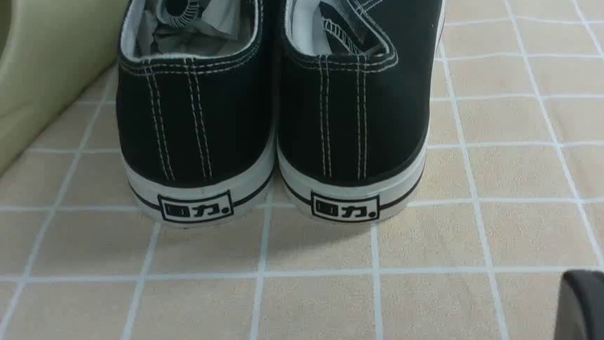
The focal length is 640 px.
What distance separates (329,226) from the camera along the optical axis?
11.62 inches

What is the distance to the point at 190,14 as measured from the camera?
0.287 m

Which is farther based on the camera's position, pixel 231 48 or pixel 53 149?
pixel 53 149

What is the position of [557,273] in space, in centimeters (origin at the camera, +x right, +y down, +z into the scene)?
(10.9, 4.4, 26.8)

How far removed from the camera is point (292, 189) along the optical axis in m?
0.298

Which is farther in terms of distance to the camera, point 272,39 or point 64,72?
point 64,72

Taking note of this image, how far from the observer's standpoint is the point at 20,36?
0.323 metres

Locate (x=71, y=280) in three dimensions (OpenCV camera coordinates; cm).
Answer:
(-9.8, 4.7, 28.3)

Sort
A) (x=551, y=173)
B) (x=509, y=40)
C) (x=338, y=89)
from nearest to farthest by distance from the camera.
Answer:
1. (x=338, y=89)
2. (x=551, y=173)
3. (x=509, y=40)

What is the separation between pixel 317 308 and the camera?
263 millimetres

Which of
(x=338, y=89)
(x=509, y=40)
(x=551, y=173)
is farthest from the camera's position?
(x=509, y=40)

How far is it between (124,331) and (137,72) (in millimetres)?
103

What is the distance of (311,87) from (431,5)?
0.226ft

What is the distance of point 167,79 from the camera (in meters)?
0.244

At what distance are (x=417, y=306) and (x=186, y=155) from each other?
4.50 inches

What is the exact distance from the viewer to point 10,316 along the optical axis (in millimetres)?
272

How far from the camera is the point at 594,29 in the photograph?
1.312ft

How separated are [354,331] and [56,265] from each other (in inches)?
5.30

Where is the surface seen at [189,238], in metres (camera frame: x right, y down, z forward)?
(-0.051, 0.031, 0.295)

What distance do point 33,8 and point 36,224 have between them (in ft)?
0.360

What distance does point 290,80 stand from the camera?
0.855 ft

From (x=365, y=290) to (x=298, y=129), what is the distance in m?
0.074
